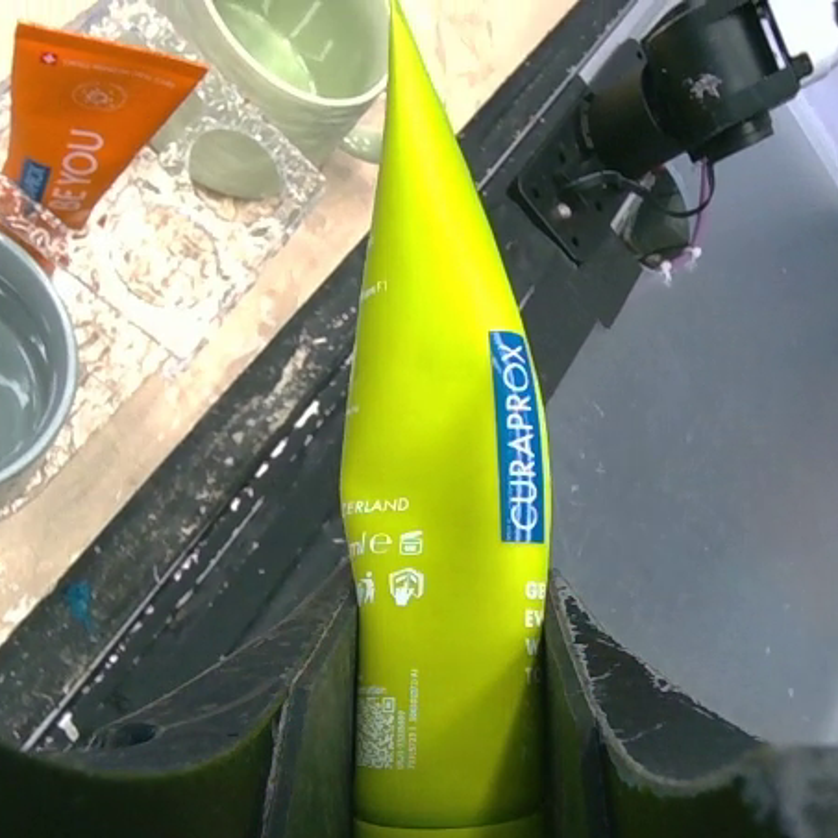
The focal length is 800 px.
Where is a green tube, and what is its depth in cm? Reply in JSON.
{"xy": [443, 426], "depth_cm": 11.7}
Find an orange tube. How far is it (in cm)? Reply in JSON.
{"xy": [100, 91], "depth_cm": 21.9}
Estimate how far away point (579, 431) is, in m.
0.50
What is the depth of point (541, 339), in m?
0.49
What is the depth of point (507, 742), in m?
0.11
